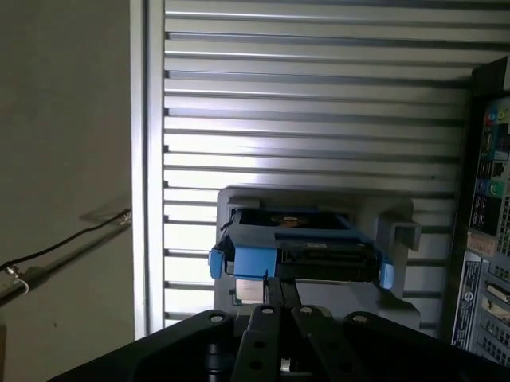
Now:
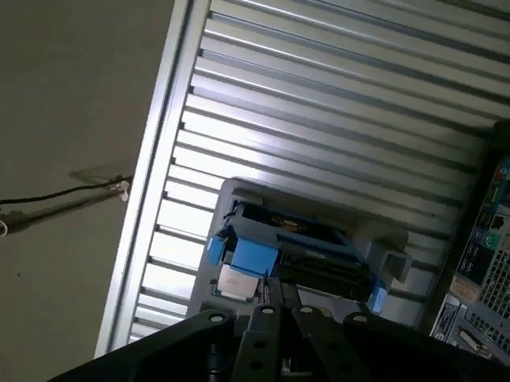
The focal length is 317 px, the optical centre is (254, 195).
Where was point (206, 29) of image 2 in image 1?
[167, 51]
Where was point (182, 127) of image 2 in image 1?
[166, 150]
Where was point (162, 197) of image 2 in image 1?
[164, 222]
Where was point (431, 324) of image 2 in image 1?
[457, 285]
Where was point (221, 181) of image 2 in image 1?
[216, 193]
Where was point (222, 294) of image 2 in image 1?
[243, 302]
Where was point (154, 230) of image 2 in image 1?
[164, 255]
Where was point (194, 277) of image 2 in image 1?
[212, 292]
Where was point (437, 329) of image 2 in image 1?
[465, 289]
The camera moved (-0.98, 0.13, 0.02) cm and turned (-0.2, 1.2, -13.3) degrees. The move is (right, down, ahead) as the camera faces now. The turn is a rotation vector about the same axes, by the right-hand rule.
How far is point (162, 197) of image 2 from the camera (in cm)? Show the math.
Match in image 1: (164, 222)
Lens distortion: small
Without the rotation = (164, 222) rotated by (0.2, -1.2, 13.3) degrees = (153, 199)
Disparity in x = 153 − 162 = -9 px, too small to triangulate
Estimated depth ≈ 35.5 cm
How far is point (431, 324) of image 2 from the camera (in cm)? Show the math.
Match in image 1: (457, 285)
Lens distortion: small
Without the rotation = (457, 285) rotated by (0.2, -1.2, 13.3) degrees = (422, 326)
Disparity in x = 422 − 431 = -9 px, too small to triangulate
Estimated depth ≈ 34.9 cm
